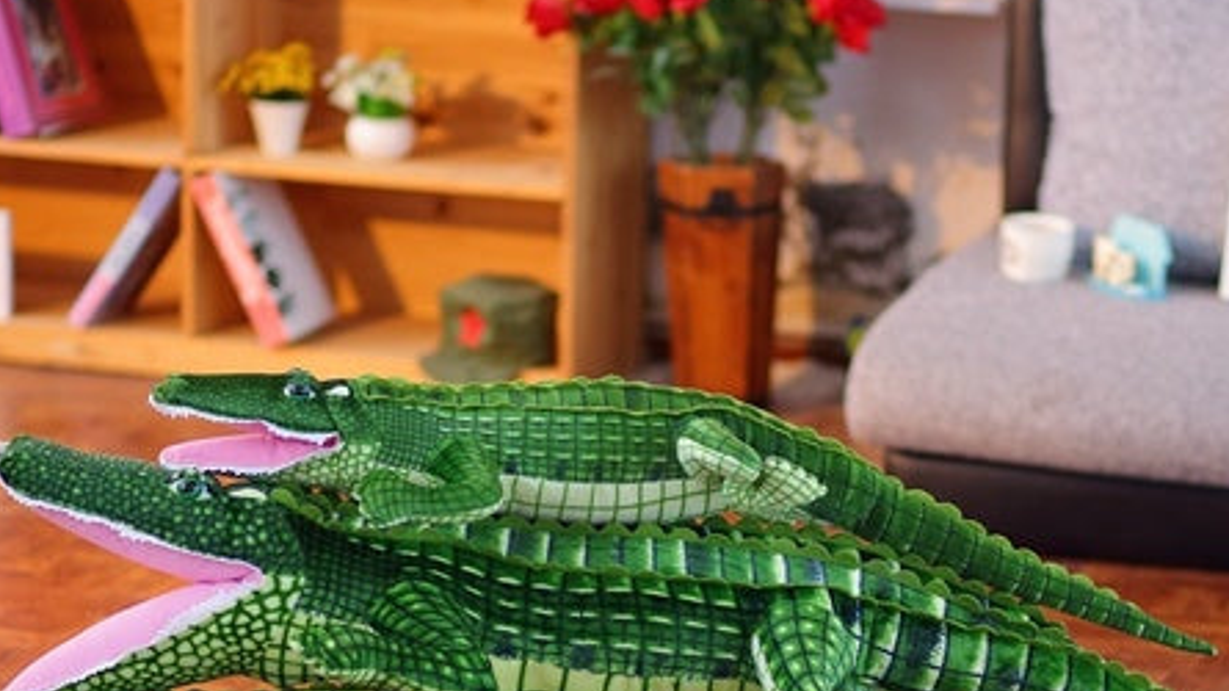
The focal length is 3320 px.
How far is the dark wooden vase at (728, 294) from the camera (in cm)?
532.0
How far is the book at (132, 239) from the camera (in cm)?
555.1
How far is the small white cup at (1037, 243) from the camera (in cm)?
501.6
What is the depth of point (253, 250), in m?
5.480
